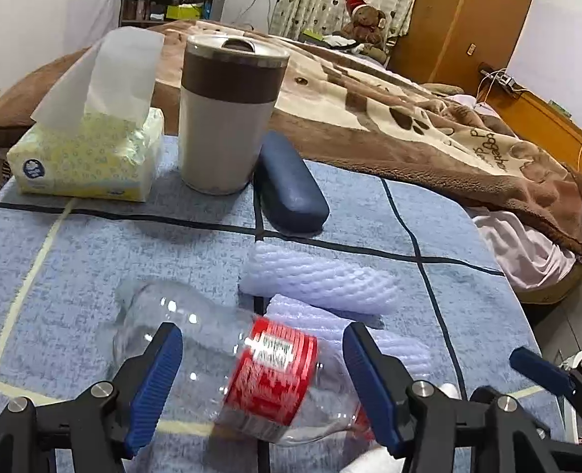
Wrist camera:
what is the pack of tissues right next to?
the tissues are next to the tall cup with the brown top.

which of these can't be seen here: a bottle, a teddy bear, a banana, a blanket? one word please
banana

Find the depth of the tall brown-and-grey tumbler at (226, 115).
The camera is 0.221 metres from the tall brown-and-grey tumbler at (226, 115).

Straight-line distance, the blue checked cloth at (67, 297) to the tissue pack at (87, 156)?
Around 0.110 metres.

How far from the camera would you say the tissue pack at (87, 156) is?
0.196 metres from the camera.

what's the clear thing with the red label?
an empty plastic bottle

